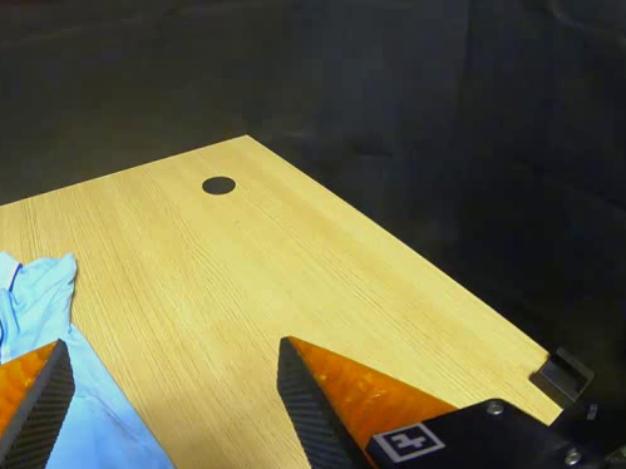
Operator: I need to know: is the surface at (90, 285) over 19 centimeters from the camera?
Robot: yes
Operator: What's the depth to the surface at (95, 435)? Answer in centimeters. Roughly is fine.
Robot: 26 centimeters
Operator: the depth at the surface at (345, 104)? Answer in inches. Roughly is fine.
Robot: 28 inches
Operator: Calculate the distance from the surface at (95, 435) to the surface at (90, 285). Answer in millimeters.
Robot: 209 millimeters
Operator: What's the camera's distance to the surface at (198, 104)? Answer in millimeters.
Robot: 597 millimeters
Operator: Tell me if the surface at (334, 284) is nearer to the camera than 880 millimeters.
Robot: yes
